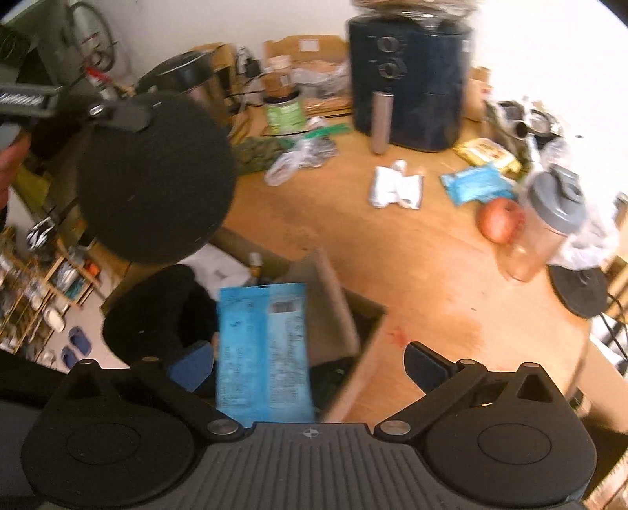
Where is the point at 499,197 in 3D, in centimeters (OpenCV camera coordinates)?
(30.6, -12.0, 39.3)

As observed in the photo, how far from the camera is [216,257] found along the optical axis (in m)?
0.306

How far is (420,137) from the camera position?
51.7 cm

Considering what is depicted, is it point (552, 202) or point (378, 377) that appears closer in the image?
point (552, 202)

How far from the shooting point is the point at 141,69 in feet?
4.347

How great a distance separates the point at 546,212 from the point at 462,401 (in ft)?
1.005

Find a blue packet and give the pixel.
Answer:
[263,353]

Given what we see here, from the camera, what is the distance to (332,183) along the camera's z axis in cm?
53.8

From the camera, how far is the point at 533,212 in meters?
0.273

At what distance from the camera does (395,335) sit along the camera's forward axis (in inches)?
14.69

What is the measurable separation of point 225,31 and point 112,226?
127.5 cm

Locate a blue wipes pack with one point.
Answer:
(475, 184)

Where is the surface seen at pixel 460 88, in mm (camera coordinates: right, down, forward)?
(288, -352, 429)

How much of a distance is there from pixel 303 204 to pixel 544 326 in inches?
17.91

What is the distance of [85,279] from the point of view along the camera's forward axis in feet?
4.472

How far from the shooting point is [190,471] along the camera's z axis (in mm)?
46

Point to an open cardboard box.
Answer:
(365,337)

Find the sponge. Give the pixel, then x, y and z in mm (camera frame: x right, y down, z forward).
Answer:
(153, 177), at (-96, -58, 156)

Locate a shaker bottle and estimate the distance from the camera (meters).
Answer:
(545, 224), 0.261 meters

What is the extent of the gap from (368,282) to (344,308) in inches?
8.59

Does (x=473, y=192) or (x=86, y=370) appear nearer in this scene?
(x=86, y=370)

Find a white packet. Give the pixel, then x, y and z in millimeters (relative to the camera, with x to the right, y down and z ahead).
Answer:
(396,188), at (141, -136, 452)

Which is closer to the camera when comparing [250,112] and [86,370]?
[86,370]
